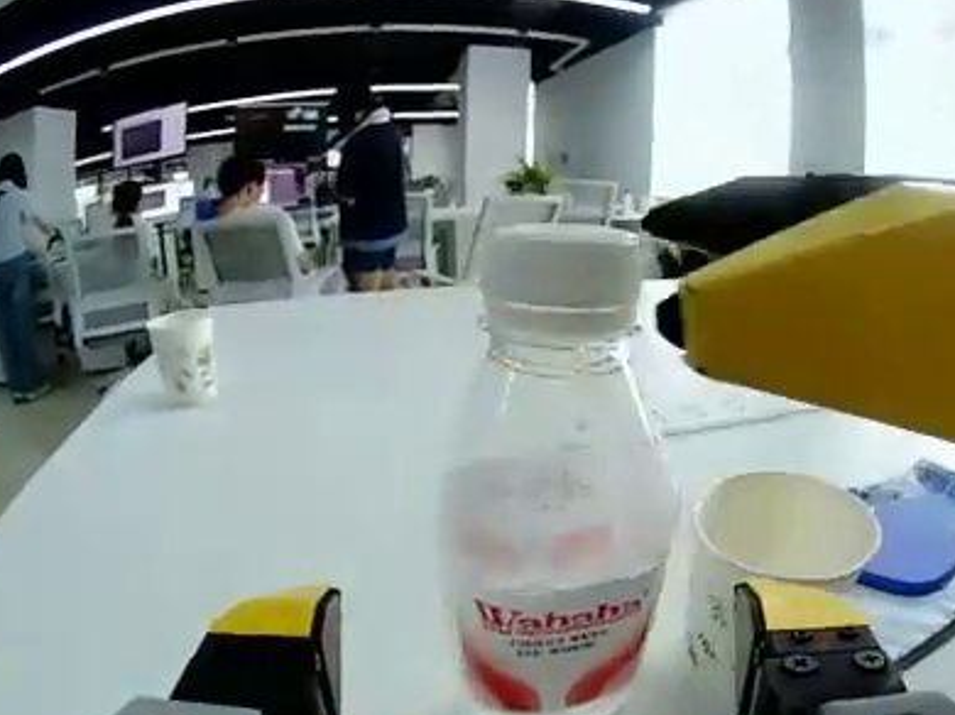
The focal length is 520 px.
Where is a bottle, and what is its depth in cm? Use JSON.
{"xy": [557, 503], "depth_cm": 9.8}
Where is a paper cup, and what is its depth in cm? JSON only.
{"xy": [182, 334], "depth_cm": 40.4}
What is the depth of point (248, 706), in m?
0.060
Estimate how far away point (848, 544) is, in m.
0.160
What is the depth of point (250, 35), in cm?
370.8
